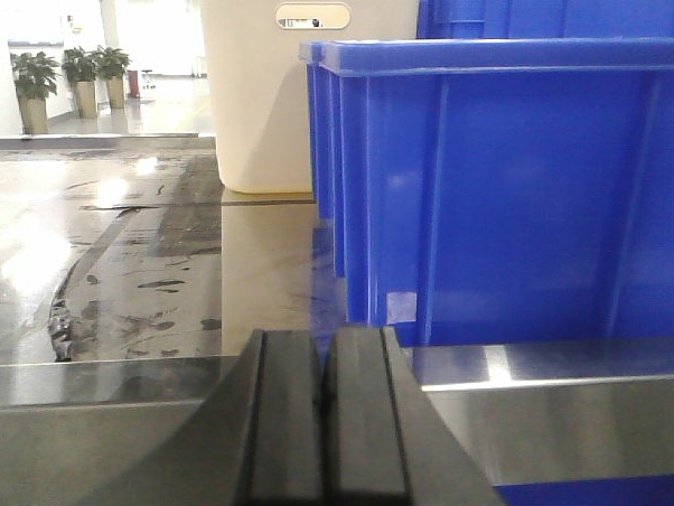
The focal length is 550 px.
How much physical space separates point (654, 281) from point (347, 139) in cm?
17.9

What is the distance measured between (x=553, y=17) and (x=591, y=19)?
4.6cm

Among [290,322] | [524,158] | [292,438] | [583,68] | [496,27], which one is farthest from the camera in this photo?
[496,27]

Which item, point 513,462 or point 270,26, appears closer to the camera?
point 513,462

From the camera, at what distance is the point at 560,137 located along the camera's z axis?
0.265 meters

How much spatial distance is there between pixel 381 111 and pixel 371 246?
69 millimetres

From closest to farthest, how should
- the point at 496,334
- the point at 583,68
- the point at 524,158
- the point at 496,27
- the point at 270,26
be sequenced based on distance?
the point at 583,68 → the point at 524,158 → the point at 496,334 → the point at 270,26 → the point at 496,27

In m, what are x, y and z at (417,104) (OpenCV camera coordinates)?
(0.037, -0.069, 0.253)

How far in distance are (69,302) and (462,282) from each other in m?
0.264

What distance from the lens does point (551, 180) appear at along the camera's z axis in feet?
0.897

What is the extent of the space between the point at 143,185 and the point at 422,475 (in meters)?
0.662

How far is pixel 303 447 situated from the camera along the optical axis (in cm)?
8.0

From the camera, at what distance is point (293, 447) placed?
80 mm

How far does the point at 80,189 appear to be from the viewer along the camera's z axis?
656 mm

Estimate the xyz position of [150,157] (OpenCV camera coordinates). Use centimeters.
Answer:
(-28.6, -14.7, 83.1)

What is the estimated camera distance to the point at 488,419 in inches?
10.44

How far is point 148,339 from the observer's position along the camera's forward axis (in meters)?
0.330

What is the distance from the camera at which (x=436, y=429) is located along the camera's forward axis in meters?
0.083

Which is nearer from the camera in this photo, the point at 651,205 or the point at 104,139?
the point at 651,205

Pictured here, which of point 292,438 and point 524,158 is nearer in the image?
point 292,438

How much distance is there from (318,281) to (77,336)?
0.166 m

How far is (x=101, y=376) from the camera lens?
0.263 metres

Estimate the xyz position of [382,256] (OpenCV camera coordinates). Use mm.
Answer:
(23, 2, 283)
